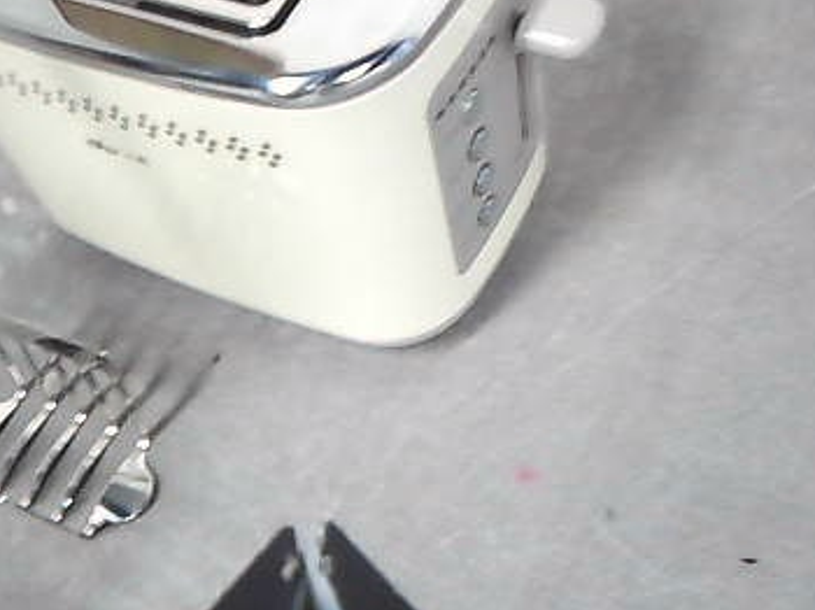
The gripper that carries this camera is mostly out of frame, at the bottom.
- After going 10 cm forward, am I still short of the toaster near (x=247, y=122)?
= yes
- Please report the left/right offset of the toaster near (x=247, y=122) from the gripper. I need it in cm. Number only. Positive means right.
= -2.1
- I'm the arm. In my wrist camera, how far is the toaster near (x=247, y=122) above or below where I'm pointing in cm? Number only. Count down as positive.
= -1.6
